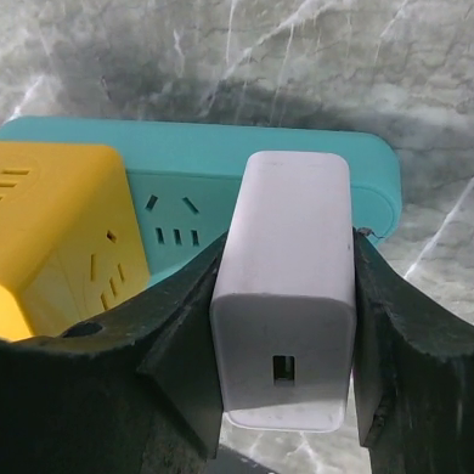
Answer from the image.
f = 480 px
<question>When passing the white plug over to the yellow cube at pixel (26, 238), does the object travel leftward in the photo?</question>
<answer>yes</answer>
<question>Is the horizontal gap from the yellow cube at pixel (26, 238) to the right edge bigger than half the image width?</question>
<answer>yes</answer>
